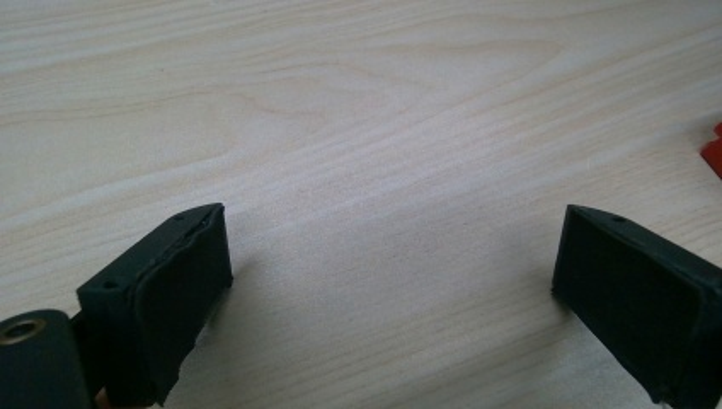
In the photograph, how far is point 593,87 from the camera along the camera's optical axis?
13.1 cm

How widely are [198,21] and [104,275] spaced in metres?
0.12

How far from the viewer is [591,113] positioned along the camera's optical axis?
0.412 ft

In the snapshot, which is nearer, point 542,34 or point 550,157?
point 550,157

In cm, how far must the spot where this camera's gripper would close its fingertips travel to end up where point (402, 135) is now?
3.2

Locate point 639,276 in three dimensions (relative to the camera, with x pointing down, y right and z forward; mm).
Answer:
(13, 50, 66)

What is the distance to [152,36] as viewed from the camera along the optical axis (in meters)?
0.14

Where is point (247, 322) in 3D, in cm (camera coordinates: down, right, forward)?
(3.0, -2.9, 9.5)

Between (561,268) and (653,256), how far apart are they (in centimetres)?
2.7

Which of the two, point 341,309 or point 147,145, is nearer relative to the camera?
point 341,309

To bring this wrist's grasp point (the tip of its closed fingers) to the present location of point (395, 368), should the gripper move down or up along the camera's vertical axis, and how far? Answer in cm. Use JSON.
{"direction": "down", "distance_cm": 3.3}

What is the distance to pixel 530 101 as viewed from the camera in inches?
5.05

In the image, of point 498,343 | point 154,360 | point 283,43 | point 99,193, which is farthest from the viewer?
point 283,43

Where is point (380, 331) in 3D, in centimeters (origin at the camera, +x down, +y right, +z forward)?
(3.2, 0.5, 9.4)

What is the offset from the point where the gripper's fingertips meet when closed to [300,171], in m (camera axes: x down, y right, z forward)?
(-0.018, -0.028, 0.002)

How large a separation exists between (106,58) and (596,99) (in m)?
0.18

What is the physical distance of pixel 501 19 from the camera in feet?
0.48

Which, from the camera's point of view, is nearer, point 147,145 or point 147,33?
point 147,145

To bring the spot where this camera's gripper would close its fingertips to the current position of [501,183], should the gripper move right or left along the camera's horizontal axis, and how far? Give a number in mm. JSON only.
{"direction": "right", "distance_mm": 34}

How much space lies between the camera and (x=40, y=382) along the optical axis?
1.84 inches

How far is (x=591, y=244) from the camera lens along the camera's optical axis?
0.08 meters

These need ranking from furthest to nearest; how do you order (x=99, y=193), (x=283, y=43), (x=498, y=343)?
(x=283, y=43), (x=99, y=193), (x=498, y=343)

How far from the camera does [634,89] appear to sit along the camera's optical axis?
0.428 feet

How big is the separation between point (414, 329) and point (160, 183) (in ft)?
0.29

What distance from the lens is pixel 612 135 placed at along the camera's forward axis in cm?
12.1

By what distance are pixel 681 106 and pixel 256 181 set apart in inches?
5.76

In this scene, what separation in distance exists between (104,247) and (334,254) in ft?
0.22
